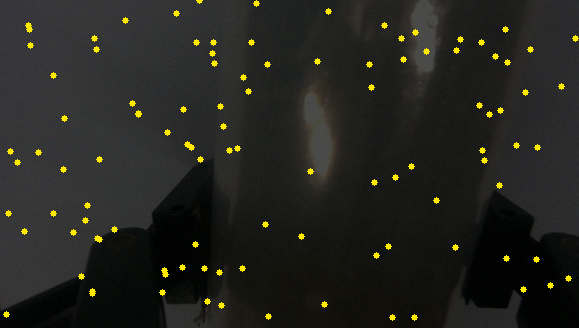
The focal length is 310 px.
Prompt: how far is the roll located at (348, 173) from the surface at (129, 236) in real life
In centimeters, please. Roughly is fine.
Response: 5 cm.

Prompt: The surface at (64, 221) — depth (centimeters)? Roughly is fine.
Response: 11 cm.

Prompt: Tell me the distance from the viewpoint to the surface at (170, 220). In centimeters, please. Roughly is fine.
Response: 7 cm.

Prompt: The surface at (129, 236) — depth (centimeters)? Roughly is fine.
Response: 7 cm.

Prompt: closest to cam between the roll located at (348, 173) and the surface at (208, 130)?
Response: The roll located at (348, 173).

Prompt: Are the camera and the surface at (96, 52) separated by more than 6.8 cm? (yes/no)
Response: Yes.

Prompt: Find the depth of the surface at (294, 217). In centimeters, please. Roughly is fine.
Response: 6 cm.

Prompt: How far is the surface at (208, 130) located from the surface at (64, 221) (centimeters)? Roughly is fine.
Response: 6 cm.

